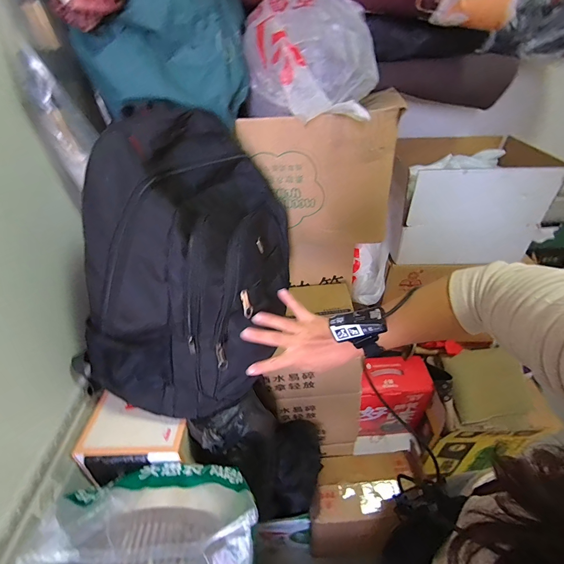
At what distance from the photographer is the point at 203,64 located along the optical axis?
49.7cm

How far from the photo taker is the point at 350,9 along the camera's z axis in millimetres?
546

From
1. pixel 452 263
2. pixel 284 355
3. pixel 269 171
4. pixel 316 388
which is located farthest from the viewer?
pixel 452 263

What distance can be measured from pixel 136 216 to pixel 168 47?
0.290 metres

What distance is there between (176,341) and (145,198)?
0.222 metres

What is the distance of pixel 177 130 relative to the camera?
45.6 cm

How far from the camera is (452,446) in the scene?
103.2cm

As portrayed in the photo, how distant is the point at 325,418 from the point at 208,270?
0.622 meters

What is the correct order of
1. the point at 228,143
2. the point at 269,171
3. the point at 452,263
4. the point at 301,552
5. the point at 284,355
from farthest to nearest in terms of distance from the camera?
1. the point at 301,552
2. the point at 452,263
3. the point at 269,171
4. the point at 228,143
5. the point at 284,355

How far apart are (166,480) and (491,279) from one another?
56.3cm

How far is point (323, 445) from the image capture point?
968mm

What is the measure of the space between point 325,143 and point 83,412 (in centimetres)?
66.5

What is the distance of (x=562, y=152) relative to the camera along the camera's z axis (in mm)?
1284

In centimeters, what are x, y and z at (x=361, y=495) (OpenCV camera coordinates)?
(23.3, 62.6, 94.6)

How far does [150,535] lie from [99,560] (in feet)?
0.224

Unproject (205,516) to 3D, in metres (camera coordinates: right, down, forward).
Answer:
(-0.117, 0.358, 0.491)

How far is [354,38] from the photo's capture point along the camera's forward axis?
21.35 inches

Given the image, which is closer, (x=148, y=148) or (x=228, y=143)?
(x=148, y=148)

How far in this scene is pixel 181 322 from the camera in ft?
1.526

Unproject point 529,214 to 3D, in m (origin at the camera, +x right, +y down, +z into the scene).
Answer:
(0.613, -0.168, 0.798)

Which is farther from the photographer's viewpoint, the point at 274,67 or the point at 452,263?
the point at 452,263

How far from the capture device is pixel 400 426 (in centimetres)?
110.2
